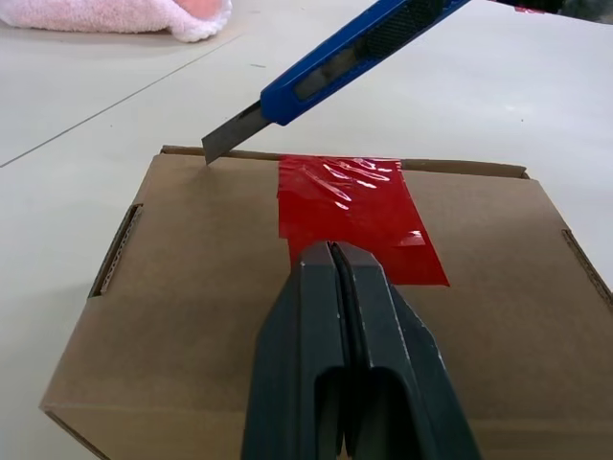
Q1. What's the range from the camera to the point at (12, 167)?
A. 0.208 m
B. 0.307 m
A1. A.

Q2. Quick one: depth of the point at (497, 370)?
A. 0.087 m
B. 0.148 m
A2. A.

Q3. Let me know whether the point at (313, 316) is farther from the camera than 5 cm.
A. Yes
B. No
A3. A.

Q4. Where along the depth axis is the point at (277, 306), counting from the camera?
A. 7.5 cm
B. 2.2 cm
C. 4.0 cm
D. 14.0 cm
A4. A.

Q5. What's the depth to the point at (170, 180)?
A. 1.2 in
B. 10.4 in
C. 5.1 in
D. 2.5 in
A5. C.

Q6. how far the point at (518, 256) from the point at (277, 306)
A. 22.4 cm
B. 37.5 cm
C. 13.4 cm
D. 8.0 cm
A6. D.

